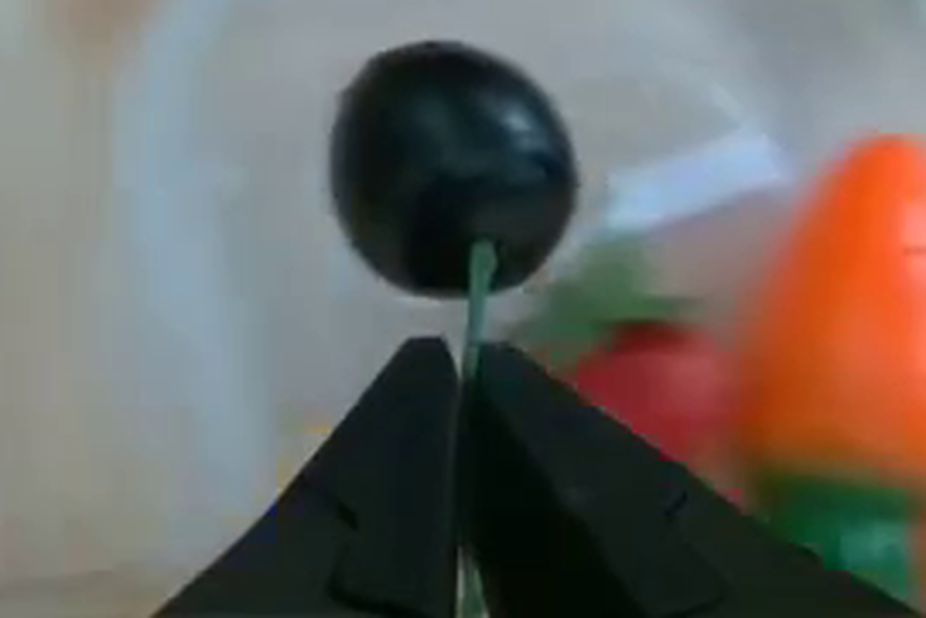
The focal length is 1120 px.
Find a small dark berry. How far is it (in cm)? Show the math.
Position in the image: (456, 172)
Edge pixels: (366, 263), (555, 112)
Size in pixels = sqrt((555 - 366)**2 + (263 - 112)**2) = 242 px
Actual size ~ 2.7 cm
Distance from the camera = focal length * actual size / size in pixels = 1120 * 2.7 / 242 = 12.5 cm
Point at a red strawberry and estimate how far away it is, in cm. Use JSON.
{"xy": [668, 397], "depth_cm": 17.5}
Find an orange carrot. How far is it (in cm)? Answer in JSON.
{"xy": [883, 370], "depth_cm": 16.8}
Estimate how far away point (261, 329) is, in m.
0.196
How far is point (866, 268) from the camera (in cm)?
17.6
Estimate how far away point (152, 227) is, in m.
0.199
